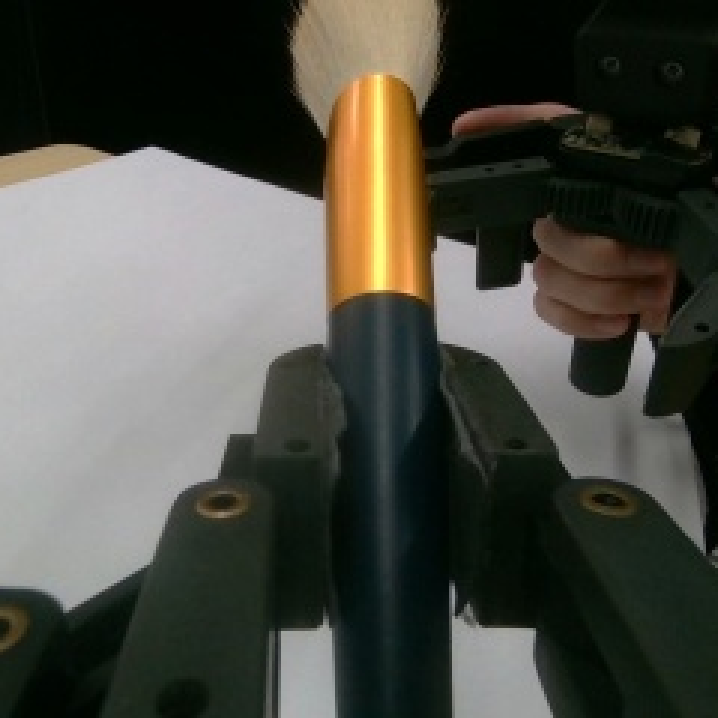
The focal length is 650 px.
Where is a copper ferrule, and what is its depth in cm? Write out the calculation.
Pixel: (381, 240)
Edges: (327, 191), (426, 191)
Span in the image = 426 - 327 = 99 px
Real span: about 1.5 cm
Depth = focal length * real span / span in the image = 650 * 1.5 / 99 = 9.8 cm
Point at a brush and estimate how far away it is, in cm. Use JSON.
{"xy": [363, 40], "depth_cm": 10.8}
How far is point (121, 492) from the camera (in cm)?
25.6
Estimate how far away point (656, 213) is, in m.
0.205
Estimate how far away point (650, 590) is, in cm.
5.1
